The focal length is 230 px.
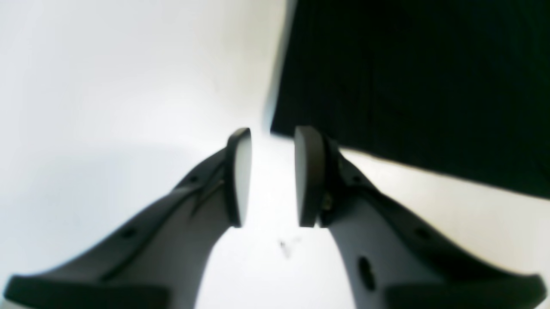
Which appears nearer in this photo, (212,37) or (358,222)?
(358,222)

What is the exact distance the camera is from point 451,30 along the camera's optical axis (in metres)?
0.227

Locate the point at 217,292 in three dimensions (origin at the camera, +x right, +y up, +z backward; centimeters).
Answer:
(-4.1, -9.0, -15.3)

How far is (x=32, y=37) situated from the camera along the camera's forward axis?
0.140 m

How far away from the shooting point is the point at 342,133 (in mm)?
186

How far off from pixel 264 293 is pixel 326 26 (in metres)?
0.208

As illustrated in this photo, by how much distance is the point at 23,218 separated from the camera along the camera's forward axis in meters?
0.132

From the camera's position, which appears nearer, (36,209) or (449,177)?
(36,209)

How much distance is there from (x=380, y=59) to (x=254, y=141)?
133mm

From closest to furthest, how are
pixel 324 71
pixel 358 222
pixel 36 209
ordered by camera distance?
pixel 358 222, pixel 36 209, pixel 324 71

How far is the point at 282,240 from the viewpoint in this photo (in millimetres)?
167

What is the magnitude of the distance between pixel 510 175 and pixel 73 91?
378 millimetres

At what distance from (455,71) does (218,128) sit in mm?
231

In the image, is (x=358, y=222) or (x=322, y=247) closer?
(x=358, y=222)

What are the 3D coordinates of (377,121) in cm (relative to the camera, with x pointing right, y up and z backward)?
(8.2, 3.0, -19.6)

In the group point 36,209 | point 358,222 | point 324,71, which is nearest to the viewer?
point 358,222

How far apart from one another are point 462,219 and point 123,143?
285 millimetres

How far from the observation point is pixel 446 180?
21.3 cm

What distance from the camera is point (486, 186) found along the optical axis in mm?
225

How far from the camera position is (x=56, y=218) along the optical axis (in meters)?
0.136

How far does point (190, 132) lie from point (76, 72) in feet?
0.253

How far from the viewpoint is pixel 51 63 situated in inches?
5.54

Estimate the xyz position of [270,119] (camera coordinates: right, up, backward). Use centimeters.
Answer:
(-0.6, 2.8, -17.1)
